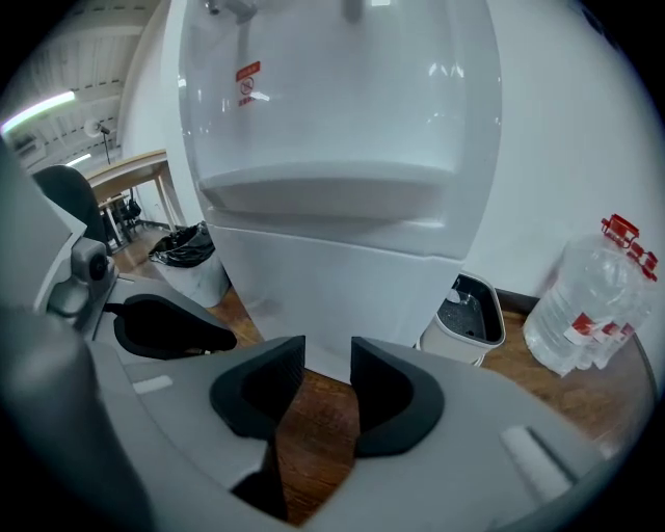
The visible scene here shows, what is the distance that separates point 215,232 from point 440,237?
0.780 ft

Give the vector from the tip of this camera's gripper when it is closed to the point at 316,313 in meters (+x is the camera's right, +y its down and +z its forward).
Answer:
(-0.013, 0.010, 0.081)

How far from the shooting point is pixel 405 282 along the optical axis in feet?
0.397

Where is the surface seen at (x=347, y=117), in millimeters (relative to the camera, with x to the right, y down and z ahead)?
(10, -100, 86)

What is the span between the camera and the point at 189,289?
1.406 feet

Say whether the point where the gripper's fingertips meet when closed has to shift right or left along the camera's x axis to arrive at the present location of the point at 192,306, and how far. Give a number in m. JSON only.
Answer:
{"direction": "left", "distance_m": 0.121}

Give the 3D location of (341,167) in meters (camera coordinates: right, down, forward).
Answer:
(0.005, -0.053, 0.079)

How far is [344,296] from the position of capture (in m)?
0.154

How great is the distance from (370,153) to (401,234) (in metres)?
0.060

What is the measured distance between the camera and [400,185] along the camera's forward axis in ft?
0.242

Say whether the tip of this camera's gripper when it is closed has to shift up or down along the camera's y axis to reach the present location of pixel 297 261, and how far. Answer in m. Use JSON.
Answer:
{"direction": "up", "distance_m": 0.054}

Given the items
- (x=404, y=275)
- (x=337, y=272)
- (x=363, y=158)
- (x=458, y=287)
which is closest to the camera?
(x=363, y=158)

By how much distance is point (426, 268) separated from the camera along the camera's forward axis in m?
0.107

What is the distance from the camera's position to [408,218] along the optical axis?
0.288 ft

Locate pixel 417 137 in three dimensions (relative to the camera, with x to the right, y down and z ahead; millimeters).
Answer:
(52, -77, 75)

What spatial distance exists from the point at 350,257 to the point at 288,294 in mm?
101

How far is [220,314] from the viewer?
494 mm

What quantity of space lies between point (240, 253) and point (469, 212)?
221 mm

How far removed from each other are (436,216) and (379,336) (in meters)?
0.146

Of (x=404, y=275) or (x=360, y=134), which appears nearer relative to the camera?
(x=360, y=134)

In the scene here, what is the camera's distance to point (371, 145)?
91 mm

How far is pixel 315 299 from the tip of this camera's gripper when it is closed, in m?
0.068

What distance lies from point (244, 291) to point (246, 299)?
0.070 ft

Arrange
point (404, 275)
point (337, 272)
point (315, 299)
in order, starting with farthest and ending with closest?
point (315, 299), point (337, 272), point (404, 275)

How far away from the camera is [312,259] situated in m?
0.142

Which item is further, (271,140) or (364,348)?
(271,140)

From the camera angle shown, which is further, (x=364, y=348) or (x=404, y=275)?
(x=404, y=275)
